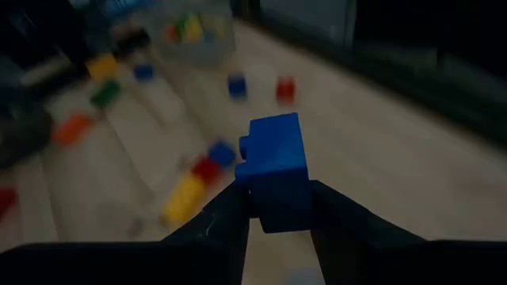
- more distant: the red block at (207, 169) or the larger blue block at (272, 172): red block
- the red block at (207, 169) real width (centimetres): 4
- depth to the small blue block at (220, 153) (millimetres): 381
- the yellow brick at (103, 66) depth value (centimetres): 61
